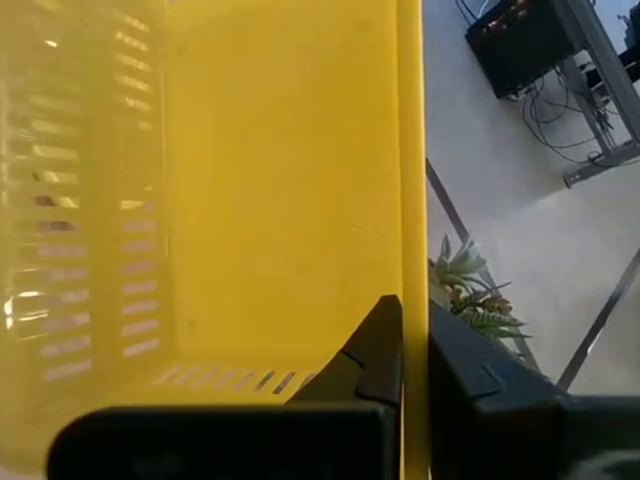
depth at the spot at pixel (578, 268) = 2.60m
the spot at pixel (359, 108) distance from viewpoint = 0.17m
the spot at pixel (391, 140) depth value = 0.17m
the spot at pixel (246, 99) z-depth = 0.18m
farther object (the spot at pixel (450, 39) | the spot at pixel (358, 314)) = the spot at pixel (450, 39)
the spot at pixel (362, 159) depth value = 0.17m
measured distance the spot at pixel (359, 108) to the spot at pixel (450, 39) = 2.80m
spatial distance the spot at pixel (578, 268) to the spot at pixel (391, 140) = 2.93m
